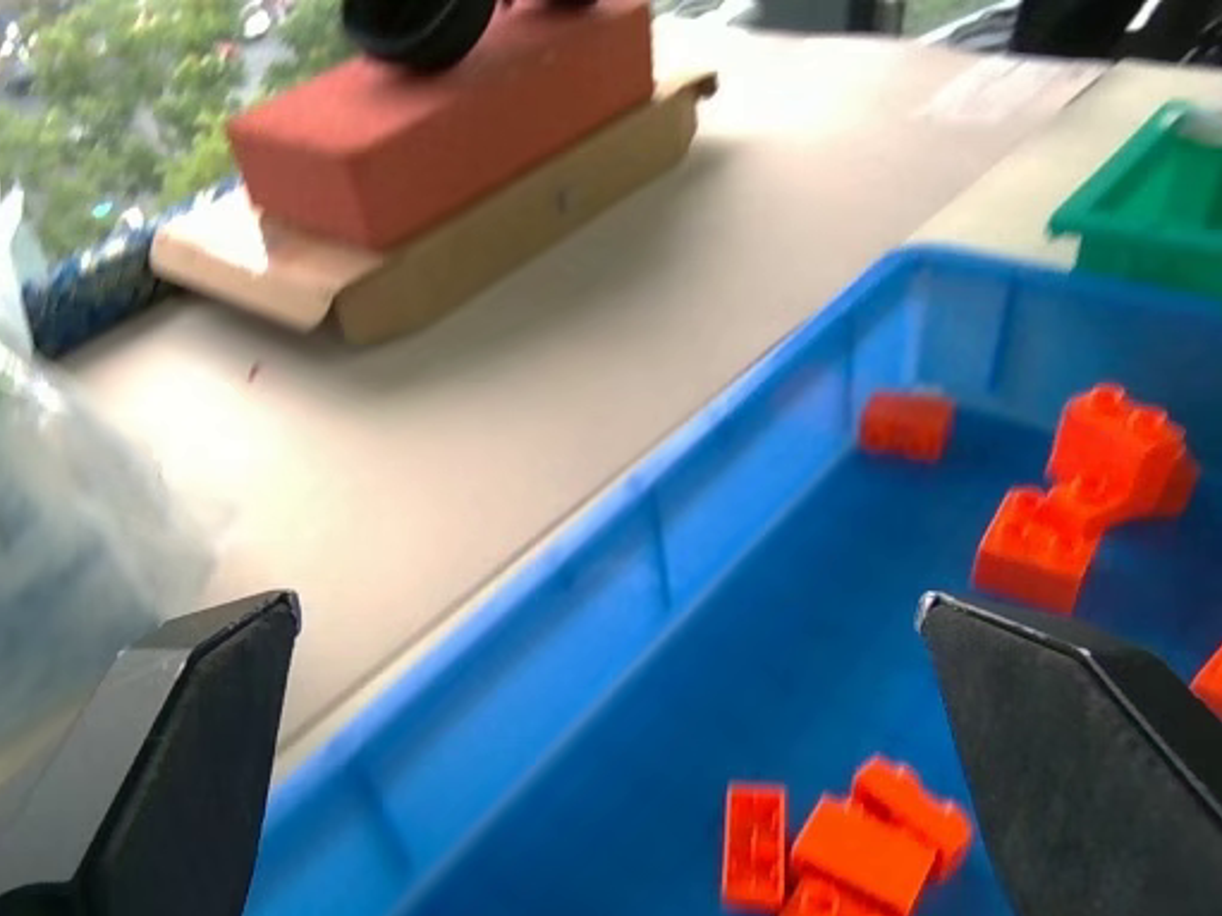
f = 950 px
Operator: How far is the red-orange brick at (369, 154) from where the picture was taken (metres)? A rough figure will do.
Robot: 0.43 m
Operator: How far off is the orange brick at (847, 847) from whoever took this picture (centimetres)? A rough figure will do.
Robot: 23 cm
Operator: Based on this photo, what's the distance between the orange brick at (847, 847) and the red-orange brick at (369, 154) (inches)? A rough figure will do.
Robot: 14 in
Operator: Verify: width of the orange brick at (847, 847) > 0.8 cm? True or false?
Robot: true
